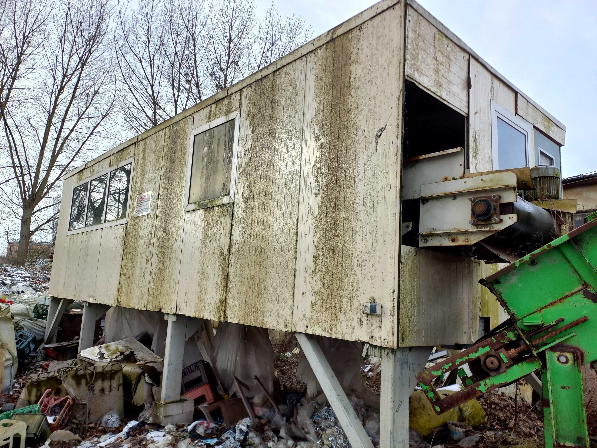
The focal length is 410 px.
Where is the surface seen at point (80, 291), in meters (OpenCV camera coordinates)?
(-4.03, 1.24, 7.68)

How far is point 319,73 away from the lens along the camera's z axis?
372cm

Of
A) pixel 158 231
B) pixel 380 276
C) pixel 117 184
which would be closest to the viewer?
pixel 380 276

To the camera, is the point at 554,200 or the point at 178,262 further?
the point at 178,262

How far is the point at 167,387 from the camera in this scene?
194 inches

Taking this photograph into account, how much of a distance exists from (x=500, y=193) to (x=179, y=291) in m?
3.78

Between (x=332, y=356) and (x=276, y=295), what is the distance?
152 centimetres

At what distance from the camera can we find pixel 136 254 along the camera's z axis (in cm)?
614

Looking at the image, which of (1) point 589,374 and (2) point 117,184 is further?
(2) point 117,184

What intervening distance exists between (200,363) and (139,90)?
627 inches

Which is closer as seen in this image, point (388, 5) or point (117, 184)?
point (388, 5)

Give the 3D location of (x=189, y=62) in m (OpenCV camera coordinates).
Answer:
(-4.67, -6.92, 17.80)

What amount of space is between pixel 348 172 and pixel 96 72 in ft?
62.7

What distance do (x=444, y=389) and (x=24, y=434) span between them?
4.32 m

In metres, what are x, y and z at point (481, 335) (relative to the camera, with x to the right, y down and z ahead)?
(1.74, 1.06, 3.93)

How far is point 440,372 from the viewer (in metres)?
2.74

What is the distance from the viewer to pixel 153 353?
20.8ft

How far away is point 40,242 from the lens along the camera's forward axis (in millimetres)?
20656

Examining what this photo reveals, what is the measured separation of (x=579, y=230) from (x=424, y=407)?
249 cm

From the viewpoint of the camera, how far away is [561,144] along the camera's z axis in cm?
527

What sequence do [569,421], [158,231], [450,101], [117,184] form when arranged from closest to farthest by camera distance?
[569,421] → [450,101] → [158,231] → [117,184]

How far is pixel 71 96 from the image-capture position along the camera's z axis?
725 inches

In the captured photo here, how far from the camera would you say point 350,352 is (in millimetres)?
4758
